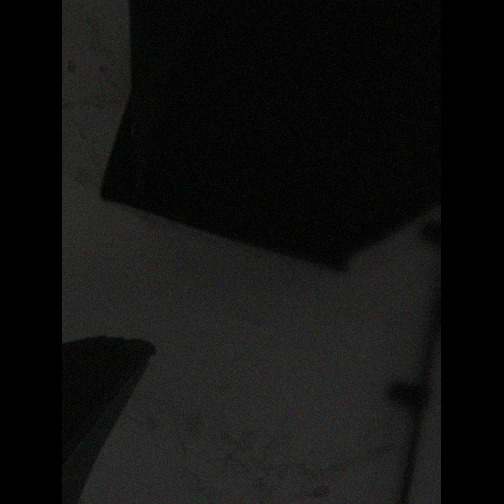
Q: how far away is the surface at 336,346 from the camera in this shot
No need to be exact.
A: about 548 mm
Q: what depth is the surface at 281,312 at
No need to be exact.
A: about 536 mm
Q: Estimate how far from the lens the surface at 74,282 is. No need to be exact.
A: about 478 mm
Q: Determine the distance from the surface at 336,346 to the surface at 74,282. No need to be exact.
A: about 210 mm
